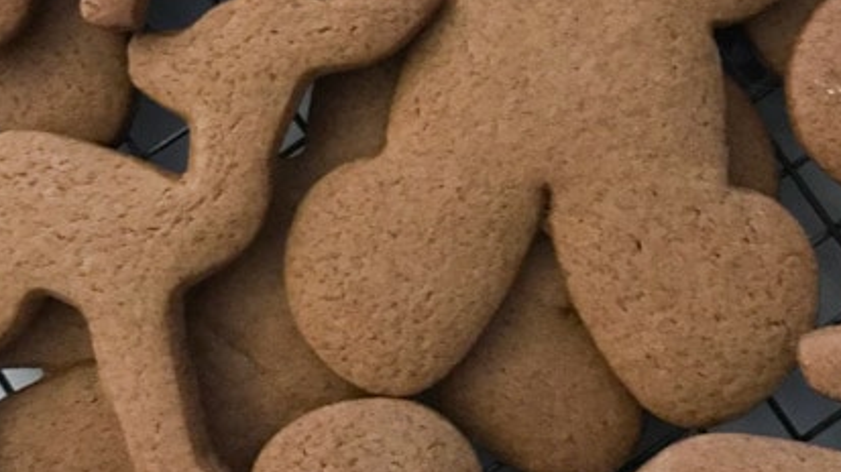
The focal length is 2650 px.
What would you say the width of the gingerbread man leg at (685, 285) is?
3 cm
